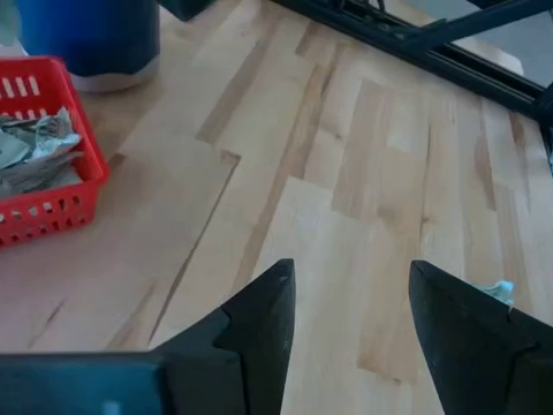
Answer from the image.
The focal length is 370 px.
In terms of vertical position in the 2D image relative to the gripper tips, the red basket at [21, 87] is further up.
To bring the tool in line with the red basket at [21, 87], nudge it left.
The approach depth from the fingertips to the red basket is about 0.162m.
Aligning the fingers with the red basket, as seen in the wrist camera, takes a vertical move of 0.049m up.
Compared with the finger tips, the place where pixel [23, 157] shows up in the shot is higher.
